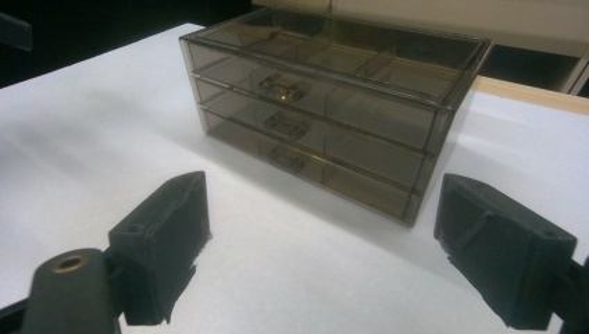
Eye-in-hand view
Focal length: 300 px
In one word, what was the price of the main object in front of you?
Unknown

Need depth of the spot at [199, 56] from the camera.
Somewhere near 26.9 centimetres.

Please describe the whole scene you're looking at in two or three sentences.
A see-through, brownish-grey unit with three stacked drawers sits on a white surface, and all its drawers look closed. My two dark gripper fingers are in the foreground on the left and right, with nothing held between them. The area behind the surface is dark on the left and paler on the right.

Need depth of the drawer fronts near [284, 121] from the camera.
Roughly 25.0 centimetres.

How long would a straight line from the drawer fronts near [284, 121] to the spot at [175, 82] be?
The distance is about 26.0 centimetres.

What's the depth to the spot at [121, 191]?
27.5 centimetres, roughly.

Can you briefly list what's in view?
Clear smoky drawer unit, white tabletop, two dark gripper fingers.

